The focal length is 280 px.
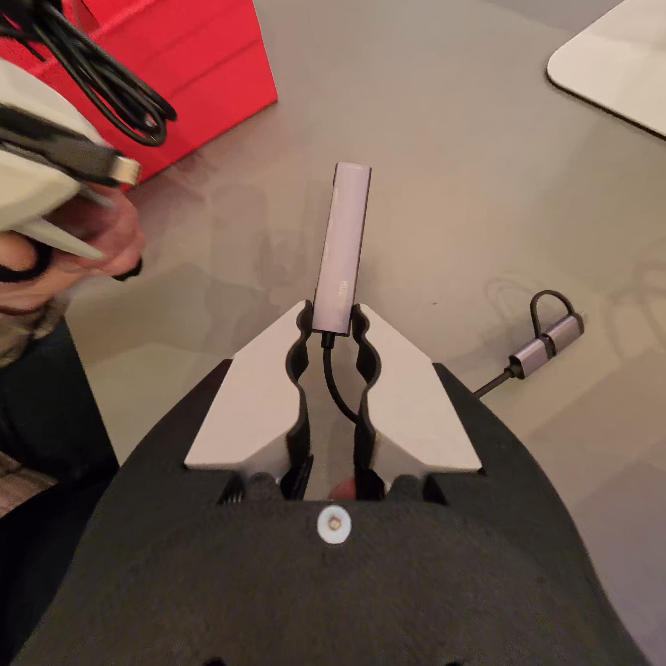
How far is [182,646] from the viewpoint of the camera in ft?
0.122

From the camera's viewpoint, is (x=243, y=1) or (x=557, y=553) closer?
(x=557, y=553)

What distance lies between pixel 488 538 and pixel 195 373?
0.214 meters

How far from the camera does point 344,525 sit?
2.00 inches

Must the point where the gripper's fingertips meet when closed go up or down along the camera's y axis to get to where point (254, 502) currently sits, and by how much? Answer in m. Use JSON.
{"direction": "down", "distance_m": 0.047}

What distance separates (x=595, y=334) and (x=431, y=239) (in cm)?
11.7

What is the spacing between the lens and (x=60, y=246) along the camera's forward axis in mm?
129

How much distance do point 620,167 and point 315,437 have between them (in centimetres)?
28.1

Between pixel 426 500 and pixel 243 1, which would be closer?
pixel 426 500

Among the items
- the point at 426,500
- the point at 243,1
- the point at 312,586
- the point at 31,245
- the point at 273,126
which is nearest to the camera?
the point at 312,586

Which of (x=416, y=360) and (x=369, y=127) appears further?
(x=369, y=127)

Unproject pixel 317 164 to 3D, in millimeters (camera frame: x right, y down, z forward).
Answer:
(-14, -155, 257)

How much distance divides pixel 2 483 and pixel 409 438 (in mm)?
367

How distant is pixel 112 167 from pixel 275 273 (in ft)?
0.457

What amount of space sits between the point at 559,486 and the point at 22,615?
38.0 centimetres

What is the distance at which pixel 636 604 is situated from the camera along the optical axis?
0.423ft

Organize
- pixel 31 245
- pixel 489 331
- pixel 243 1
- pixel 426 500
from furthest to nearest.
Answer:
pixel 243 1
pixel 489 331
pixel 31 245
pixel 426 500

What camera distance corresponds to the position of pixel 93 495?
10.51 inches

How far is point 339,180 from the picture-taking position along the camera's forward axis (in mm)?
165

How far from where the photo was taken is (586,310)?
172mm

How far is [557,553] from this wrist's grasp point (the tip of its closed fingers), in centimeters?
12.3

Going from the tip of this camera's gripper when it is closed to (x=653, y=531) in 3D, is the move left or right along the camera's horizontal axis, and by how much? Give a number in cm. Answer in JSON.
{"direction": "right", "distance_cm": 15.5}

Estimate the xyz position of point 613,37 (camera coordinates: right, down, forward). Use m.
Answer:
(0.227, -0.239, 0.226)

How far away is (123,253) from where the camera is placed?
19.0 centimetres

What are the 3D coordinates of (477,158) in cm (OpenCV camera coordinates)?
(11.5, -14.0, 22.3)

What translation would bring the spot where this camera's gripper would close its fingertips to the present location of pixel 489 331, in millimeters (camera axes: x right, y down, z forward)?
(101, 14, 28)

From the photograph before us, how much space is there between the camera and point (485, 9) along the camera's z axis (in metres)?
0.273
